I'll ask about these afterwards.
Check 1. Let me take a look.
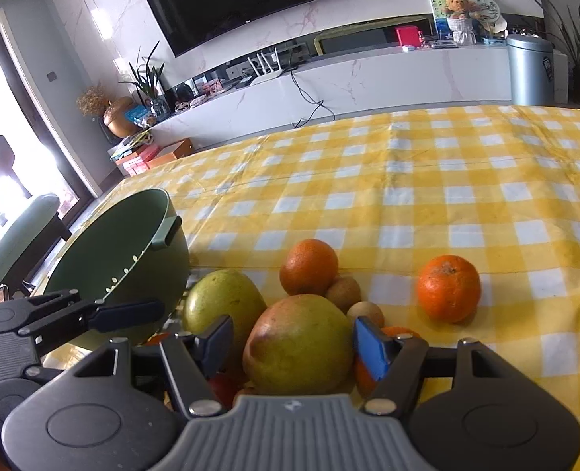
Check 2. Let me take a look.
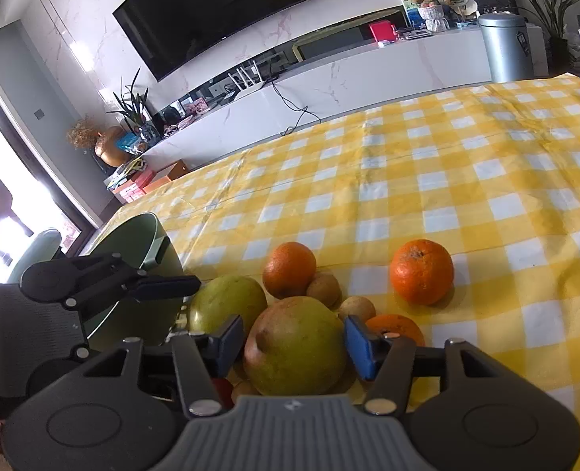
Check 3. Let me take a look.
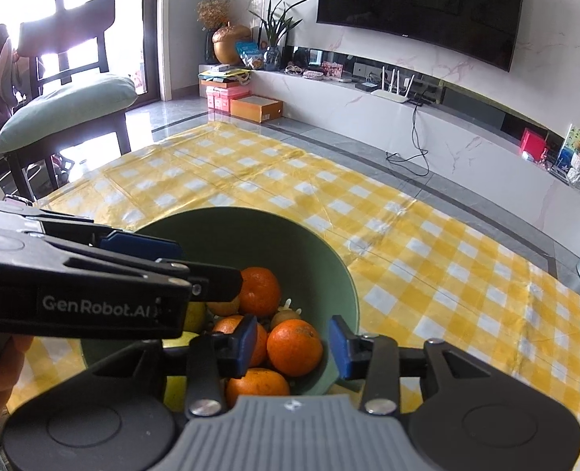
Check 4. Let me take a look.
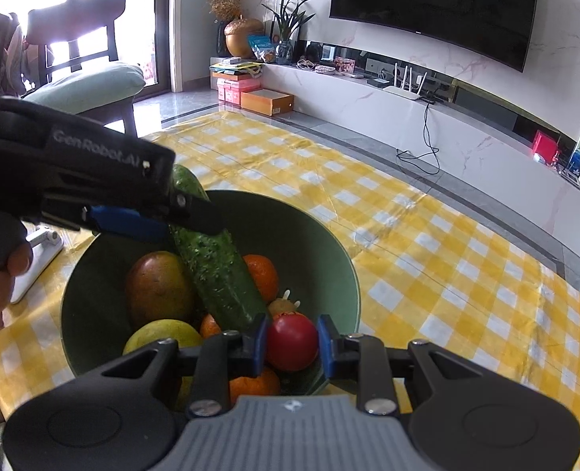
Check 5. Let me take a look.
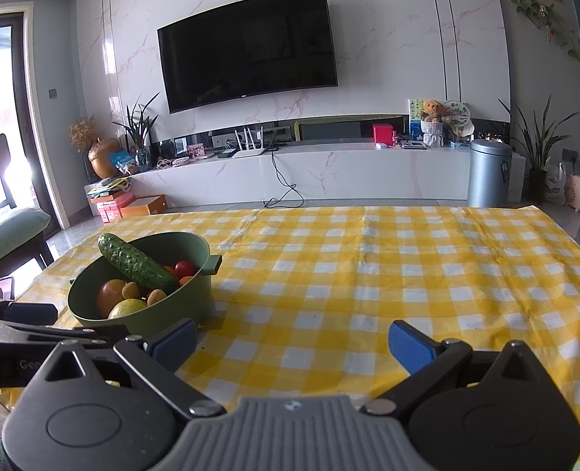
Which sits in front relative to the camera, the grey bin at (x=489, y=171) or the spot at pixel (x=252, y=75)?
the grey bin at (x=489, y=171)
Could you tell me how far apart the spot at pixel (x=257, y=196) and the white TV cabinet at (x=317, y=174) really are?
41.9 cm
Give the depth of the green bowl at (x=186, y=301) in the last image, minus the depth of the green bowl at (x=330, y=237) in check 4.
7.5 cm
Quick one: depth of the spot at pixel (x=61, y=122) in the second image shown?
205.7 cm
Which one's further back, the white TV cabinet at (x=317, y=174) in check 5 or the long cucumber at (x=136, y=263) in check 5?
the white TV cabinet
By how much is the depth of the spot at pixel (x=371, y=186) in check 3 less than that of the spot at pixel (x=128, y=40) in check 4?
138.7 cm
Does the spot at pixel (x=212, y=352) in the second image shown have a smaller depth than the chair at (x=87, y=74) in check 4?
yes
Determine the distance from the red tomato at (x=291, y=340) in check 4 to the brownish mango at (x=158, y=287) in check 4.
10.1 cm
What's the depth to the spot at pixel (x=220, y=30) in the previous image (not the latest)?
199.7 cm
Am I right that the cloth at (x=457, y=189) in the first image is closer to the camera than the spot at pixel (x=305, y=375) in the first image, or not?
no
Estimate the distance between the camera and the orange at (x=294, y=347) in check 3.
20.2 cm
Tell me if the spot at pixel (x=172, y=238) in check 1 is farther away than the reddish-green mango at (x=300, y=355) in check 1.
yes
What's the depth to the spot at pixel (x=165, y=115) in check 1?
201.3 cm
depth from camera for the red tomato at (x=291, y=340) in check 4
18.6 cm
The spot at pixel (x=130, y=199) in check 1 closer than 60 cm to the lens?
yes
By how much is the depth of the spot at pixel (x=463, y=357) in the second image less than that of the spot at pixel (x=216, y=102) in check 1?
166.3 cm
